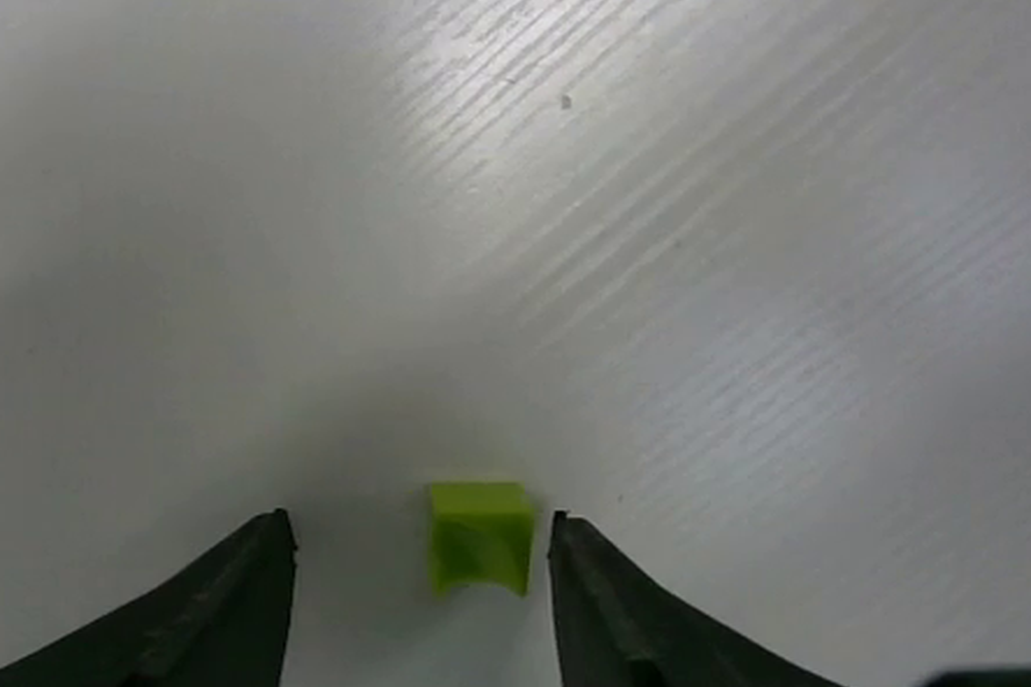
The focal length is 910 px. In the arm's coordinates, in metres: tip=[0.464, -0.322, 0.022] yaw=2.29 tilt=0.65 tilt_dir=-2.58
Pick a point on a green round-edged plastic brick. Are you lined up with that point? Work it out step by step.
Green round-edged plastic brick: pixel (479, 518)
Spot straight below the gripper: (418, 533)
Gap right in the picture ≈ 0.010 m
Gap up in the picture ≈ 0.003 m
Picture right, in the arm's axes = (cos(yaw), sin(yaw)) = (cos(2.29), sin(2.29)) = (-0.659, 0.752)
Picture up, in the arm's axes = (-sin(yaw), cos(yaw)) = (-0.752, -0.659)
Move = gap right × picture right + gap up × picture up = 0.010 × (-0.659, 0.752) + 0.003 × (-0.752, -0.659) = (-0.009, 0.006) m
New position = tip + move = (0.464, -0.322) + (-0.009, 0.006) = (0.455, -0.316) m
Distance to move = √((-0.009)² + 0.006²) = 0.011 m
Lined up (within 0.02 m)? 0.011 < 0.02, so yes
